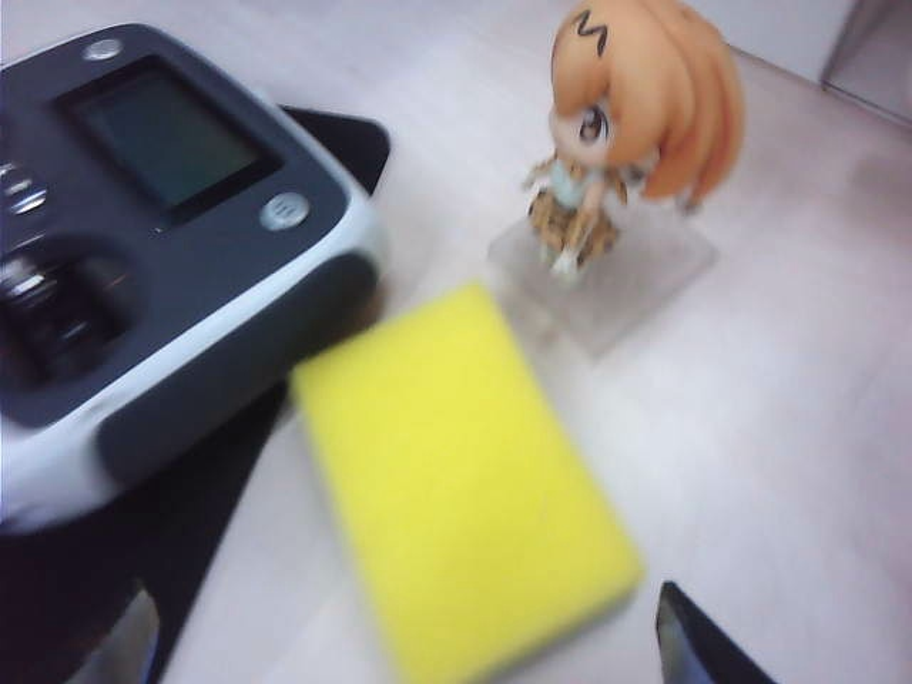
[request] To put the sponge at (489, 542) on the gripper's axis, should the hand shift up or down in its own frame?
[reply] Down
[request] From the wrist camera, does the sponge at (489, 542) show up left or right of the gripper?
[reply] Right
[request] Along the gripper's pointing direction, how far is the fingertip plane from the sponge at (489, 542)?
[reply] About 58 millimeters
